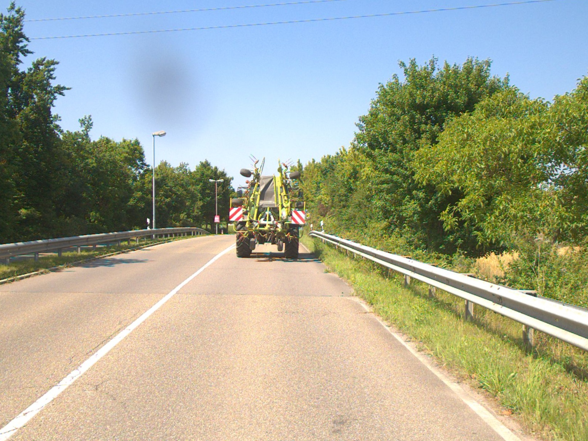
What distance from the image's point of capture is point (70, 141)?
36201mm

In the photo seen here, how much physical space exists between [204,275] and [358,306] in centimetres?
603

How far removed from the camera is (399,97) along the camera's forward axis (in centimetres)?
2196

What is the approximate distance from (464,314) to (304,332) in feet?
7.52

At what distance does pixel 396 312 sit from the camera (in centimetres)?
943

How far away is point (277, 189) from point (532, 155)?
10.6 meters

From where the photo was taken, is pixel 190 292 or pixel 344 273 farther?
pixel 344 273

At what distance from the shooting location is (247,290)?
1284 centimetres

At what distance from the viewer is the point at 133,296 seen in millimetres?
11558

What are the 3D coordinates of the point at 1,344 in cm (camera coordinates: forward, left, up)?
(715, 342, -138)

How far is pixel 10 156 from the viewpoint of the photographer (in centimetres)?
2577

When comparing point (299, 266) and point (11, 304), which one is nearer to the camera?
point (11, 304)

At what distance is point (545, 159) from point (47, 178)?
1024 inches

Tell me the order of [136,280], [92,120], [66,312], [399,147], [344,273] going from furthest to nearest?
[92,120], [399,147], [344,273], [136,280], [66,312]

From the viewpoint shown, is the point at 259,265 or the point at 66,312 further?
the point at 259,265

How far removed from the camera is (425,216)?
729 inches

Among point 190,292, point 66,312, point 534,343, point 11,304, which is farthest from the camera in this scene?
point 190,292

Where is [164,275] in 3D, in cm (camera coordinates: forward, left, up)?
(1562, 329, -134)

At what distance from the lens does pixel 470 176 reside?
1523 centimetres

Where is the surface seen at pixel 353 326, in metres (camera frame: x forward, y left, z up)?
(8.86, -0.85, -1.44)

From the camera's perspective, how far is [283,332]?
8.17 meters

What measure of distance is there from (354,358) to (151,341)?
97.9 inches

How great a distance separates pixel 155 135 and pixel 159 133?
0.26 metres
